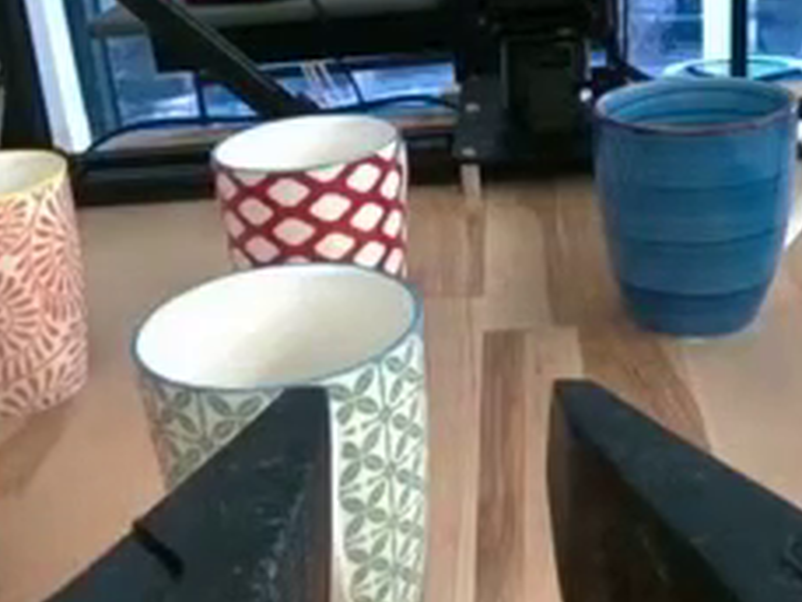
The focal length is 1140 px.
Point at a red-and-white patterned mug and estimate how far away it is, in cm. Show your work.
Location: (316, 229)
Endpoints: (218, 196), (404, 196)
Size in the image = 404 - 218 = 186 px
True size ~ 8.0 cm
Depth = focal length * true size / size in the image = 1140 * 8.0 / 186 = 49.0 cm
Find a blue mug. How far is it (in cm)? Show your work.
Location: (712, 201)
Endpoints: (714, 78), (714, 334)
Size in the image = 334 - 78 = 256 px
True size ~ 11.6 cm
Depth = focal length * true size / size in the image = 1140 * 11.6 / 256 = 51.7 cm
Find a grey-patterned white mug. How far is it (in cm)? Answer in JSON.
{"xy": [285, 327], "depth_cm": 36.9}
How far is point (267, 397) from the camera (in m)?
0.293
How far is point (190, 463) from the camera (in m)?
0.312
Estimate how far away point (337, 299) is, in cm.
36.3
